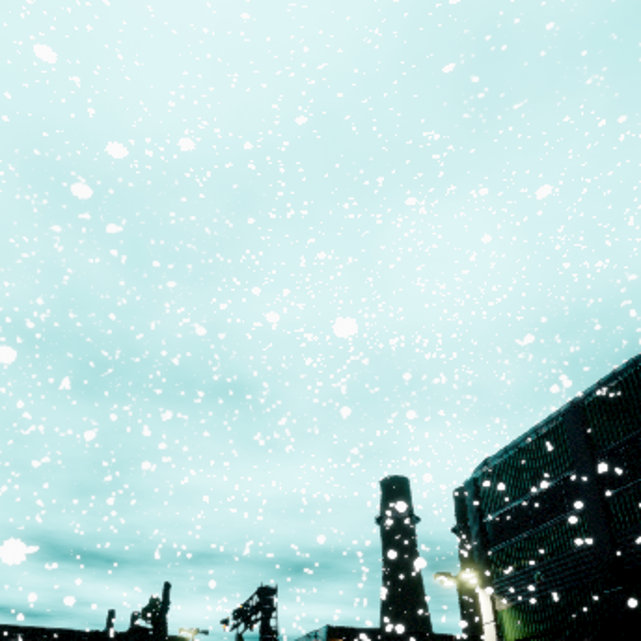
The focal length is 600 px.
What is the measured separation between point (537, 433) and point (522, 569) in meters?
6.25

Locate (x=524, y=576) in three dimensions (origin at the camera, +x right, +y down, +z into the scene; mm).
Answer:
(9204, 11874, 26400)

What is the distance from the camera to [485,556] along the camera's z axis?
2915 cm

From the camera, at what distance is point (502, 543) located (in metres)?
28.5

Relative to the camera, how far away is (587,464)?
24.4 metres

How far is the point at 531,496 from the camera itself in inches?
1081

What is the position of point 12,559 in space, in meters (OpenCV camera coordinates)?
(-1.12, 0.88, 1.94)

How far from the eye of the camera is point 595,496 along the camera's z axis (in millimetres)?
23629

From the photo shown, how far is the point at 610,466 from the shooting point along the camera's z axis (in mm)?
23821

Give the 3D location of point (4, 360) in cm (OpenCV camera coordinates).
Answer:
(-212, 30, 381)

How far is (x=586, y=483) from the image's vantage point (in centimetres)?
2426

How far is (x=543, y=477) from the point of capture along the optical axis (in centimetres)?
2701

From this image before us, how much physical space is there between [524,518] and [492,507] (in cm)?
240

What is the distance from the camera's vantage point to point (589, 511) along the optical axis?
23666mm

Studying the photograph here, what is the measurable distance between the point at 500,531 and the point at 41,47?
3012 cm
